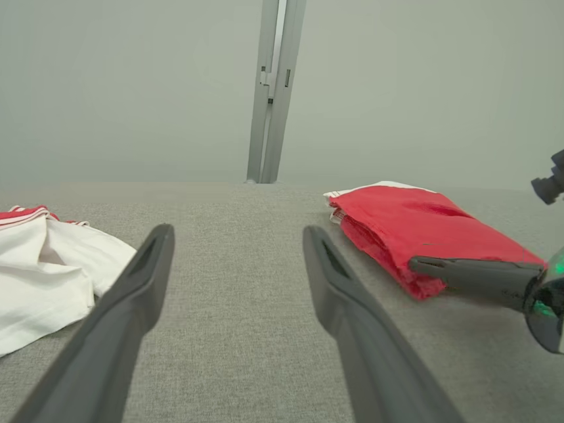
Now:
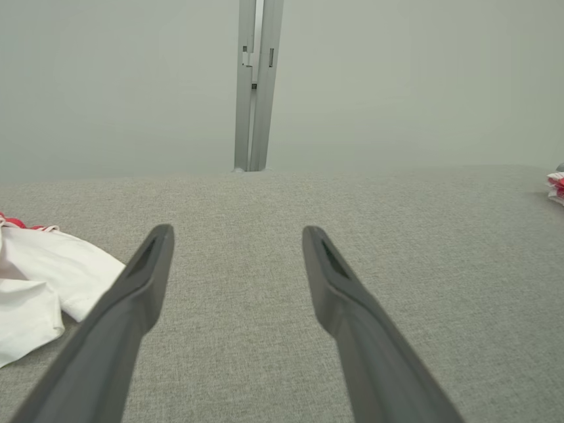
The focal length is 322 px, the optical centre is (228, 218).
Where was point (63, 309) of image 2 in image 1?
[95, 292]
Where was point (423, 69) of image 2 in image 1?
[433, 95]
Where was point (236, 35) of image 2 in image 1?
[256, 55]
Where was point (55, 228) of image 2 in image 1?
[86, 223]
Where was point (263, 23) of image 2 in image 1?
[282, 45]
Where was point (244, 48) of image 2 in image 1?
[263, 68]
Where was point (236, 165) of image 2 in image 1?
[249, 176]
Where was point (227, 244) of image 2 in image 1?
[238, 247]
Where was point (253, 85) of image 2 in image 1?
[269, 100]
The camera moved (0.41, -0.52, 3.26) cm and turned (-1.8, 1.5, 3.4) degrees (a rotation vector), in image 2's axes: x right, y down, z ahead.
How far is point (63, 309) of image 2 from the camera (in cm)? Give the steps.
Same point in image 1: (95, 292)
Lens distortion: small
Without the rotation = (95, 292) rotated by (1.8, -1.5, -3.4) degrees = (90, 290)
Parallax in x = 90 − 63 = 27 px
Pixels from centre = 90 − 228 = -138 px
Depth = (focal length × move right − pixels from centre × move ahead) ÷ parallax = (322 × 0.41 − (-138) × 3.26) ÷ 27 = (132.02 − (-449.88)) ÷ 27 = 581.9 ÷ 27 = 21.6 cm
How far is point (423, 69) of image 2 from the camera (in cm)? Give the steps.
Same point in image 1: (433, 95)
Lens distortion: small
Without the rotation = (433, 95) rotated by (1.8, -1.5, -3.4) degrees = (416, 74)
Parallax in x = 416 − 423 = -7 px, too small to triangulate
Depth ≈ 70.4 cm
